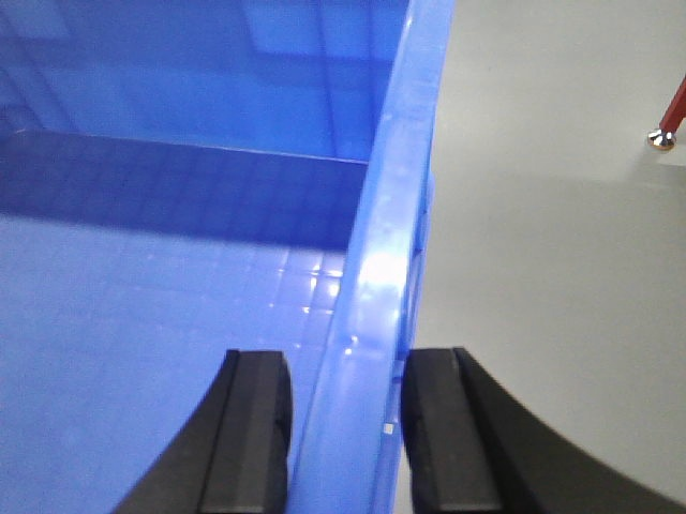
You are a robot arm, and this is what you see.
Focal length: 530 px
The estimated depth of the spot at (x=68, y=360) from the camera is 289 mm.
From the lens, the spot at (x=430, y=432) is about 88 mm away.
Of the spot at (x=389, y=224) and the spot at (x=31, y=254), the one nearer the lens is the spot at (x=389, y=224).
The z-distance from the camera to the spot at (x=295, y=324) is 293 mm.
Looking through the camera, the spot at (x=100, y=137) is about 344 mm away.
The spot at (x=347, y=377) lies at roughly 92 mm from the camera.
